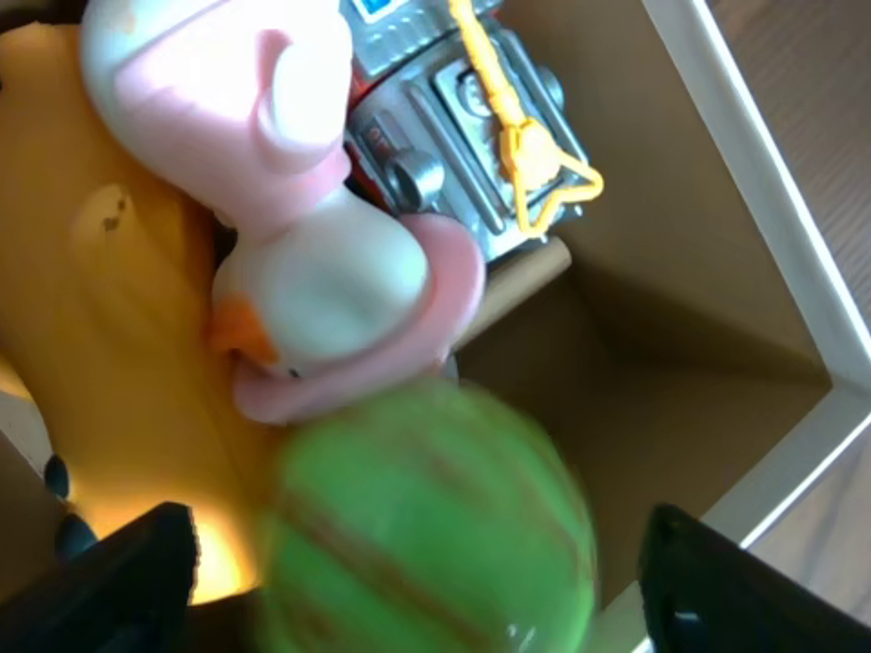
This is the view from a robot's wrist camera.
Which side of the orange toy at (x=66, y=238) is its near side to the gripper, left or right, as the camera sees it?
Right.

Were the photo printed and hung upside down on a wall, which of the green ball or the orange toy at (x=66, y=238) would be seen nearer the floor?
The orange toy.

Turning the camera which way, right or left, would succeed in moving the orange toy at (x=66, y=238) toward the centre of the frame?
Left.

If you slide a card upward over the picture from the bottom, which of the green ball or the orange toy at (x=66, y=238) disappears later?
The orange toy.

